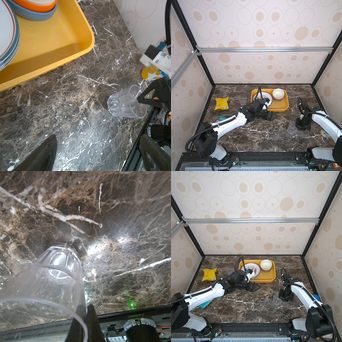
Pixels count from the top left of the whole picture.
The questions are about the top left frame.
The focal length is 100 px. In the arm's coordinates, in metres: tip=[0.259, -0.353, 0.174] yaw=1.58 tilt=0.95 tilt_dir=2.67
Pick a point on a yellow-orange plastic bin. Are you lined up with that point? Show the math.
Yellow-orange plastic bin: pixel (58, 44)
Spot straight below the gripper: (59, 130)
Offset right in the picture ≈ -0.031 m
Offset up in the picture ≈ 0.206 m
Picture right, in the arm's axes = (cos(yaw), sin(yaw)) = (cos(1.58), sin(1.58)) = (-0.009, 1.000)
Picture up, in the arm's axes = (-sin(yaw), cos(yaw)) = (-1.000, -0.009)
Move = offset right × picture right + offset up × picture up = -0.031 × (-0.009, 1.000) + 0.206 × (-1.000, -0.009) = (-0.206, -0.033) m
Goal = tip + move = (0.259, -0.353) + (-0.206, -0.033) = (0.053, -0.386) m
Length of the move = √((-0.206)² + (-0.033)²) = 0.209 m
Lined up (within 0.02 m)? 0.209 ≥ 0.02, so no
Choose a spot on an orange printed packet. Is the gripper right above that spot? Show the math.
Orange printed packet: pixel (150, 73)
Spot straight below the gripper: (59, 130)
Offset right in the picture ≈ 0.352 m
Offset up in the picture ≈ 0.207 m
Picture right, in the arm's axes = (cos(yaw), sin(yaw)) = (cos(1.58), sin(1.58)) = (-0.009, 1.000)
Picture up, in the arm's axes = (-sin(yaw), cos(yaw)) = (-1.000, -0.009)
Move = offset right × picture right + offset up × picture up = 0.352 × (-0.009, 1.000) + 0.207 × (-1.000, -0.009) = (-0.210, 0.350) m
Goal = tip + move = (0.259, -0.353) + (-0.210, 0.350) = (0.049, -0.003) m
Length of the move = √((-0.210)² + 0.350²) = 0.408 m
Lined up (within 0.02 m)? 0.408 ≥ 0.02, so no
